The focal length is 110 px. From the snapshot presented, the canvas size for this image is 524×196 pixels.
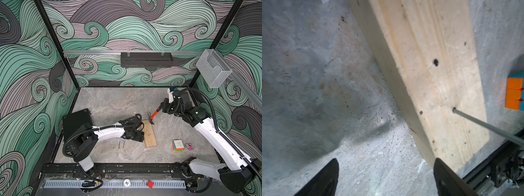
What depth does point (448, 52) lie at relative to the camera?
94 mm

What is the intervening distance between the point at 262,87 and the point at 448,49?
5.85 inches

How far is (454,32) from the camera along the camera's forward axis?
93 mm

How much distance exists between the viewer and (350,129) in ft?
0.363

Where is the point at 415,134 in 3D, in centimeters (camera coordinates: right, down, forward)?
(2.5, 3.9, 12.7)

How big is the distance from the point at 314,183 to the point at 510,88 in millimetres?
300

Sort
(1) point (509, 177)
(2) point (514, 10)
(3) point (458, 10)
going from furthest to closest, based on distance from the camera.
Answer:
(1) point (509, 177) > (2) point (514, 10) > (3) point (458, 10)

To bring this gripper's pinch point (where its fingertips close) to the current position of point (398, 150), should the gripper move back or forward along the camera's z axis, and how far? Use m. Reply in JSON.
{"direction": "forward", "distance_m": 0.045}

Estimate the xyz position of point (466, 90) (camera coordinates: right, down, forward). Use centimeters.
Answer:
(7.0, -0.6, 11.1)

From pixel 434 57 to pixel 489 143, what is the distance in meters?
0.239

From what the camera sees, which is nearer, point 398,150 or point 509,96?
point 398,150

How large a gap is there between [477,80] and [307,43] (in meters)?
0.157

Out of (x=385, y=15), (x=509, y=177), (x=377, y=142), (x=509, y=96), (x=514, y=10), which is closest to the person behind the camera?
(x=385, y=15)

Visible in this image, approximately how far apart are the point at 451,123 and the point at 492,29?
0.158 meters

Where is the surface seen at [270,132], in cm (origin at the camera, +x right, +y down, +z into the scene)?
(-10.2, 2.6, 8.4)

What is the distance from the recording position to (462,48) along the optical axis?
0.099 meters

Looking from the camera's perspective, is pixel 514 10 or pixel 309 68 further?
pixel 514 10

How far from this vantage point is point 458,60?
100 millimetres

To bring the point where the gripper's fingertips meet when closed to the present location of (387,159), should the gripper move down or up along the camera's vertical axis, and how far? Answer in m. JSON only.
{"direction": "down", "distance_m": 0.020}

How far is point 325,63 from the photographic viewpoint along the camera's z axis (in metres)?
0.092

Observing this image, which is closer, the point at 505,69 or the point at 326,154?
the point at 326,154

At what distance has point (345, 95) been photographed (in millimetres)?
103

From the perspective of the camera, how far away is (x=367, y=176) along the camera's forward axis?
5.05 inches

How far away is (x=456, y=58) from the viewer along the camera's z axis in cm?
9.9

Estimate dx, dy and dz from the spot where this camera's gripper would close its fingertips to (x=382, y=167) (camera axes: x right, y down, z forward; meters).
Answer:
(-0.006, 0.029, 0.041)

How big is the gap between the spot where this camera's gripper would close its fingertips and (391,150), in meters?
0.043

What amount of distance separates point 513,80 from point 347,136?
0.904ft
